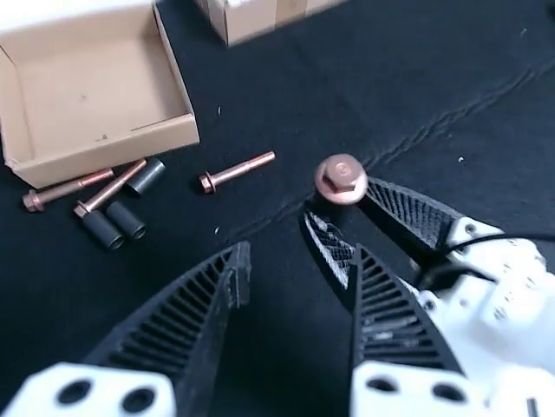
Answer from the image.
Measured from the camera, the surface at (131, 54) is 376 millimetres away.
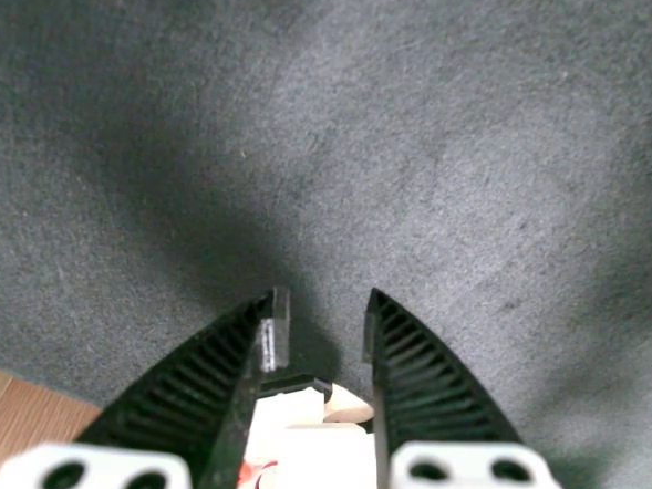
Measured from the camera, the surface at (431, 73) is 157 millimetres away.
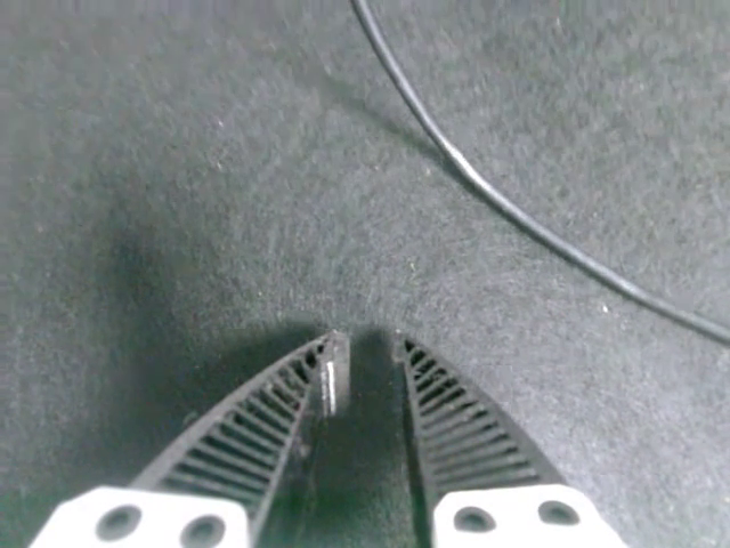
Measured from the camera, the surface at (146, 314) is 166 millimetres away.
